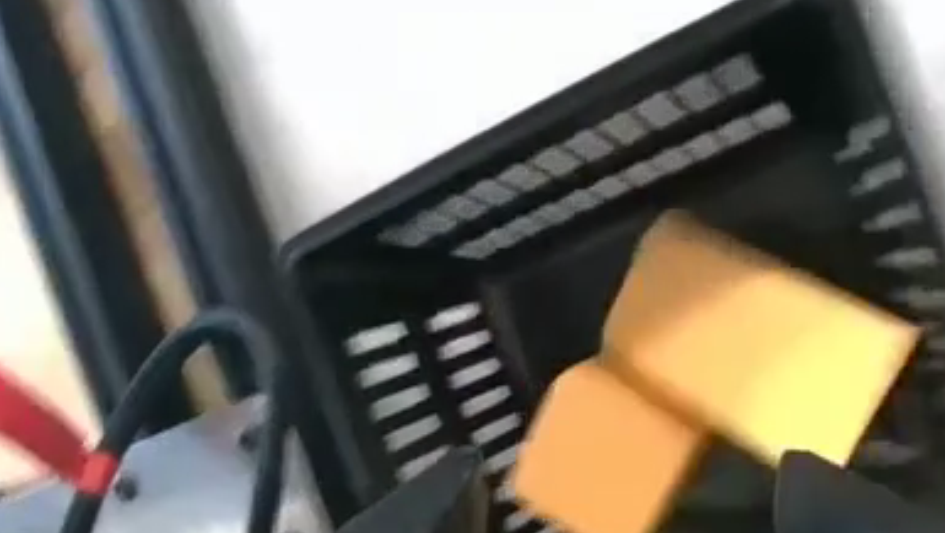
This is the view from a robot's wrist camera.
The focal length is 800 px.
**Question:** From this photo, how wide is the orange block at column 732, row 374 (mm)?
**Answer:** around 31 mm

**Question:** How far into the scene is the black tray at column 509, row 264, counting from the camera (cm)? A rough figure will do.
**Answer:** around 18 cm

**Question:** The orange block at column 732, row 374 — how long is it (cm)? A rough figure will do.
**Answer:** around 5 cm

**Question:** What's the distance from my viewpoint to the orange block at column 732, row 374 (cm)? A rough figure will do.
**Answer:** around 14 cm

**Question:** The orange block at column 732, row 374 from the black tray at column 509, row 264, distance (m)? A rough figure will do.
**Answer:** around 0.07 m

